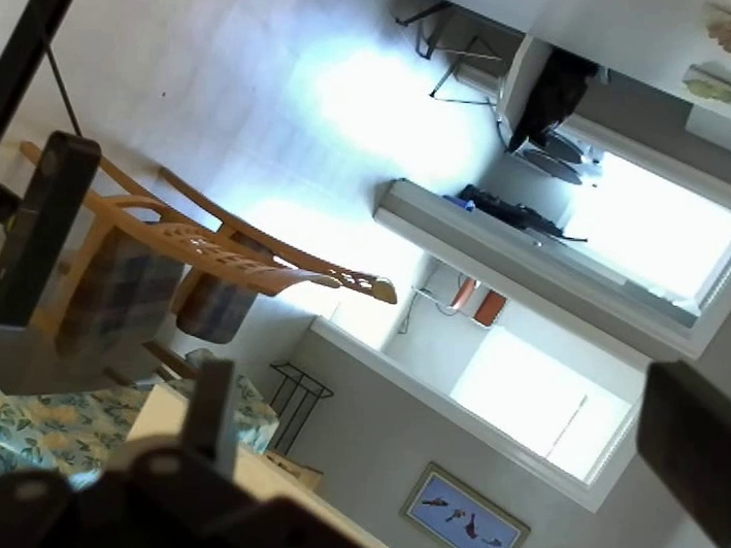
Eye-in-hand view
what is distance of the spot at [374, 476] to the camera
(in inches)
180.1 inches.
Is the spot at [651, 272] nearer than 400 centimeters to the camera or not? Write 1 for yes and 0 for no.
0
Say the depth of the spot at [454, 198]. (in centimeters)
528.0 centimeters.
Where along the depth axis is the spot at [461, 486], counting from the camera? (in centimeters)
445.5 centimeters.
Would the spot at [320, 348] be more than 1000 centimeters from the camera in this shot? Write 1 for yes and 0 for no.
0
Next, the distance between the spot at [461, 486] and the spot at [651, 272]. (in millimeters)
1762 millimeters.
